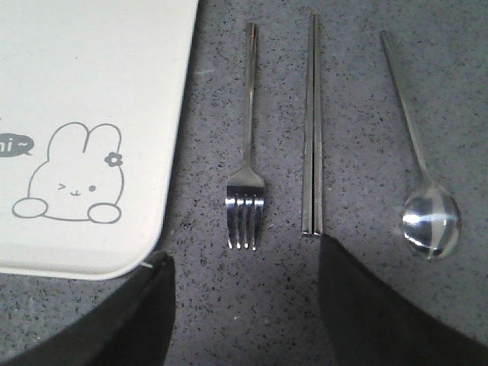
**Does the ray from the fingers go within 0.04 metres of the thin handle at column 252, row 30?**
nope

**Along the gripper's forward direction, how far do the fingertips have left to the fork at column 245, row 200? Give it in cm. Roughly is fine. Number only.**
12

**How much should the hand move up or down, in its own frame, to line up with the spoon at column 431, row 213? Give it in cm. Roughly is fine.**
4 down

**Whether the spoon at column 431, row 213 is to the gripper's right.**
yep

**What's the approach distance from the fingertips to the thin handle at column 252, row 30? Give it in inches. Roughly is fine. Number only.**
9

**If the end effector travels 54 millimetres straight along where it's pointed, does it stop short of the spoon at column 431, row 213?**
yep

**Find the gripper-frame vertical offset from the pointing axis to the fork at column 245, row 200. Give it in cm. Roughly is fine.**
3 down

